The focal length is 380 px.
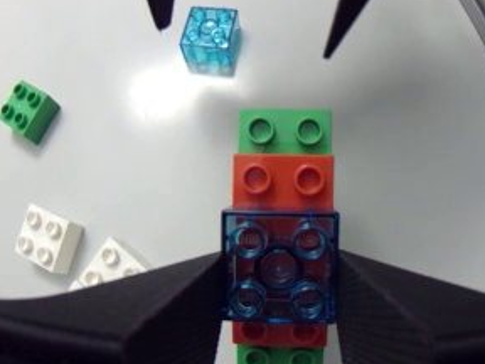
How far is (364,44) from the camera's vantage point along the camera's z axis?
233mm

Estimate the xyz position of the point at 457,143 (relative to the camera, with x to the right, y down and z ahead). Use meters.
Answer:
(0.134, -0.022, 0.212)

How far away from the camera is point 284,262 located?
0.098 meters

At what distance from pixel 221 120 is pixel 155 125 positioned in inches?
1.61

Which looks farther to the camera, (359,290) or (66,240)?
(66,240)

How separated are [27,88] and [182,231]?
5.63 inches

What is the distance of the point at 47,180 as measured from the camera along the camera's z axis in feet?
0.740

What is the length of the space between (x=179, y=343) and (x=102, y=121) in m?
0.200

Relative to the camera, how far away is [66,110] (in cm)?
23.7

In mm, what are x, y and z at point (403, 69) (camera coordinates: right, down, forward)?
(105, -73, 227)

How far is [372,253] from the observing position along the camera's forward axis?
20.1cm

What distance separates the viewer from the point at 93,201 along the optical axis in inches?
8.66

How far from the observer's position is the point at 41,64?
0.249 meters

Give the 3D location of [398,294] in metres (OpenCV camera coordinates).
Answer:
(0.025, 0.019, 0.058)

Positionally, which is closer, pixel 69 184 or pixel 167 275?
pixel 167 275

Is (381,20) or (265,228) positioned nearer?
(265,228)

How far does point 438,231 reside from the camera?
0.200 m

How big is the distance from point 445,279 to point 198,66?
200mm

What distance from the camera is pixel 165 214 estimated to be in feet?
0.705

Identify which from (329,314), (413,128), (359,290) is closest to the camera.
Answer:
(359,290)

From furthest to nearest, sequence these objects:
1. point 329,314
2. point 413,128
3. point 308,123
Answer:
1. point 413,128
2. point 308,123
3. point 329,314

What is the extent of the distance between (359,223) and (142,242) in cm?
12.3

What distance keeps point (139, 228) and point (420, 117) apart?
0.600ft
